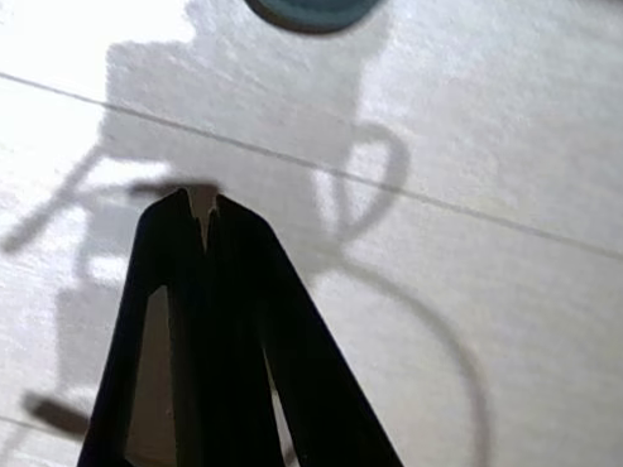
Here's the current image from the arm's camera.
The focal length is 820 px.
Prompt: What depth does the camera see the point at (47, 304) at (cm)? Answer in JSON.
Response: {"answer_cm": 44.1}

Prompt: From where this photo was taken, how far away is the point at (87, 75) (cm)? Answer in JSON.
Response: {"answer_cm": 41.3}

Prompt: Estimate the real-world distance between the point at (47, 304) and the point at (488, 216). Give it in cm. Answer in JSON.
Response: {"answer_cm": 24.5}

